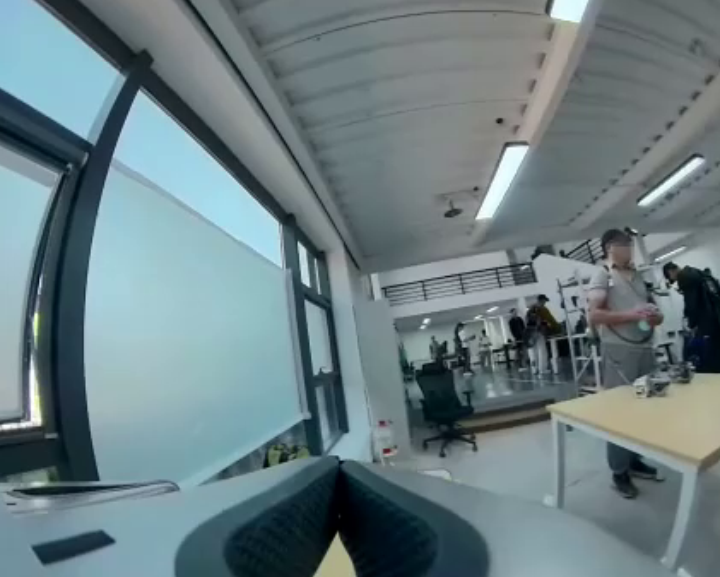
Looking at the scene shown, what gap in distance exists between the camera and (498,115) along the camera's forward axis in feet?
5.95

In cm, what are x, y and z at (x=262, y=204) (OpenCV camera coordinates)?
(-75.8, -68.2, 196.7)

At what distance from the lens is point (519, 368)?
4.25 meters

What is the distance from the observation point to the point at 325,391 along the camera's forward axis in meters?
2.62

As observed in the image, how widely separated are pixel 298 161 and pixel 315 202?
42.9cm

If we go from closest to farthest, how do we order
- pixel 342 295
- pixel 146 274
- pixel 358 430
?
1. pixel 146 274
2. pixel 358 430
3. pixel 342 295

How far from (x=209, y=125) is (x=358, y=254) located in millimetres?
2691

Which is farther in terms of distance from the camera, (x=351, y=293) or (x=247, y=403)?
(x=351, y=293)

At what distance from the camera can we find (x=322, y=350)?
2.55 meters

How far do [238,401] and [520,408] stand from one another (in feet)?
11.96

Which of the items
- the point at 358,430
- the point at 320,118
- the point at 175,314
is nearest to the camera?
the point at 175,314

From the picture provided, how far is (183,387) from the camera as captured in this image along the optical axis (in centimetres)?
85.6

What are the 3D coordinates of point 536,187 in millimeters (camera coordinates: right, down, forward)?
(2107, -1272, 2796)

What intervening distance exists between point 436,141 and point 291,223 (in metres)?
1.45

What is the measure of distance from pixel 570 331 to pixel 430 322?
8.055ft

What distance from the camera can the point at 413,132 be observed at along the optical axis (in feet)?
6.50

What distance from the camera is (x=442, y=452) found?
235.2 centimetres

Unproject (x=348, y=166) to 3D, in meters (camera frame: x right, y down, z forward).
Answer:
(-0.097, -1.094, 2.274)

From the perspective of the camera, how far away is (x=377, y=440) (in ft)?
7.66

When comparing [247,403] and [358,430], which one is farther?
[358,430]

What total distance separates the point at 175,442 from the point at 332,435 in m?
1.95

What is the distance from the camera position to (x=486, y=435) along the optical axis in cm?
264.8

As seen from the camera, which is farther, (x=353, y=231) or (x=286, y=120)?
(x=353, y=231)
